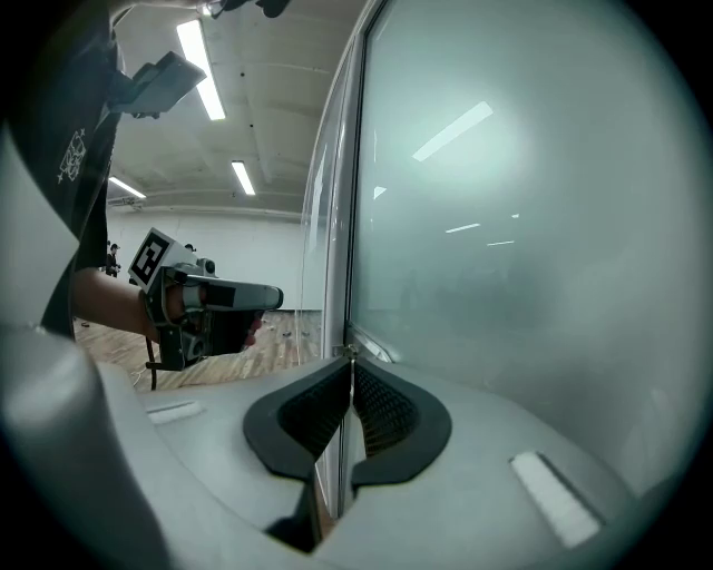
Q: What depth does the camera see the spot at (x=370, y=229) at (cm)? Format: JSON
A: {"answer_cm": 26.2}
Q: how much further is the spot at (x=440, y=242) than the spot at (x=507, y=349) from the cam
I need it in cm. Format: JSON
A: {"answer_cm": 5.6}
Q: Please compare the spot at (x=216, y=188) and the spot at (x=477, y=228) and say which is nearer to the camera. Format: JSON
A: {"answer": "spot at (x=477, y=228)"}
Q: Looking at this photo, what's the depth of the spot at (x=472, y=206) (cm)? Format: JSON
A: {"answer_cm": 9.9}
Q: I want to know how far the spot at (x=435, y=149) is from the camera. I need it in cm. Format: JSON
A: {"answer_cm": 13.1}
